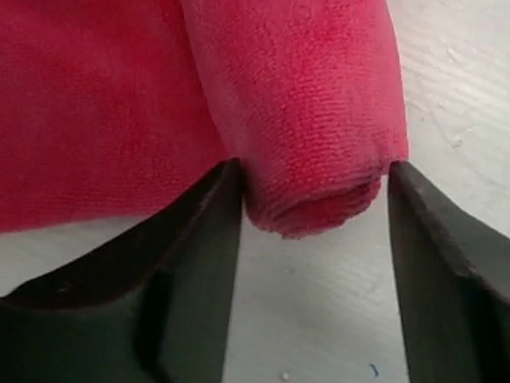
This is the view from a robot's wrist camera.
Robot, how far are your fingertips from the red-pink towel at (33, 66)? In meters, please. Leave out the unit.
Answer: 0.09
